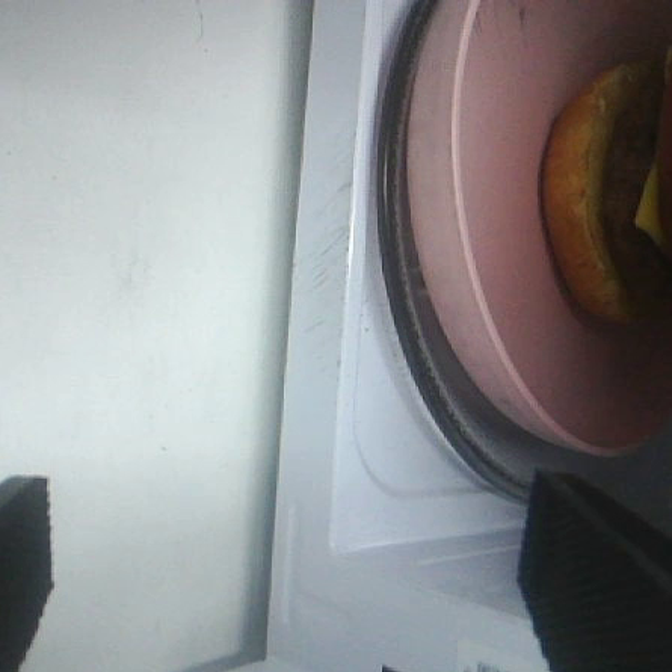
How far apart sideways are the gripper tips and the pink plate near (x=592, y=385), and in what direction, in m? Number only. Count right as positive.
+0.126

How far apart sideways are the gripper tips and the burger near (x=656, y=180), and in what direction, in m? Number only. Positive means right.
+0.135

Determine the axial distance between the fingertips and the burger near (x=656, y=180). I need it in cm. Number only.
17.1

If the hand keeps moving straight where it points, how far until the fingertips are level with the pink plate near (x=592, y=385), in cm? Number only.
17.3

